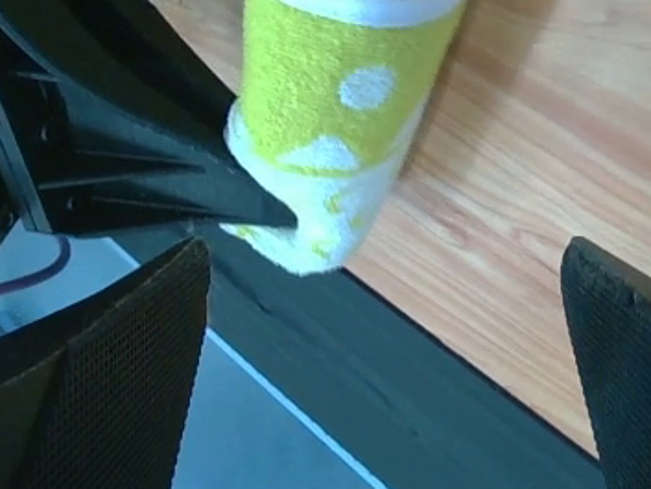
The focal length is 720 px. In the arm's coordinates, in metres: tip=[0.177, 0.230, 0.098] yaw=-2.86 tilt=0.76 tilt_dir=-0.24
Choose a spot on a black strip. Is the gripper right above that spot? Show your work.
Black strip: at (487, 475)
Spot straight below the gripper: (581, 112)
Gap right in the picture ≈ -0.019 m
Gap up in the picture ≈ -0.179 m
Picture right, in the arm's axes = (cos(yaw), sin(yaw)) = (cos(-2.86), sin(-2.86)) = (-0.961, -0.278)
Picture up, in the arm's axes = (-sin(yaw), cos(yaw)) = (0.278, -0.961)
Move = gap right × picture right + gap up × picture up = -0.019 × (-0.961, -0.278) + (-0.179) × (0.278, -0.961) = (-0.032, 0.177) m
New position = tip + move = (0.177, 0.230) + (-0.032, 0.177) = (0.145, 0.407) m
Distance to move = √((-0.032)² + 0.177²) = 0.180 m
Lined up (within 0.02 m)? 0.180 ≥ 0.02, so no
